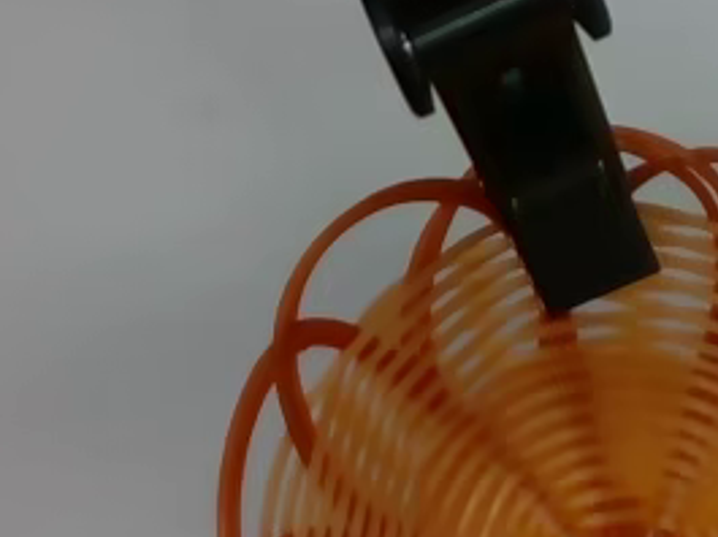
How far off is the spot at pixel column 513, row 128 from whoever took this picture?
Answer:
20.7 centimetres
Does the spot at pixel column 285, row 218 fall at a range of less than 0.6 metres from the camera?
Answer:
Yes
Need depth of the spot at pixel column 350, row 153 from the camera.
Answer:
48.9 centimetres
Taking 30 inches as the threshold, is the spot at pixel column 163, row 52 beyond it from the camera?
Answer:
No
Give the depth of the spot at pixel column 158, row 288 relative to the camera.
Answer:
46.7 centimetres
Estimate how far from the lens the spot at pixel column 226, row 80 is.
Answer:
49.8 centimetres
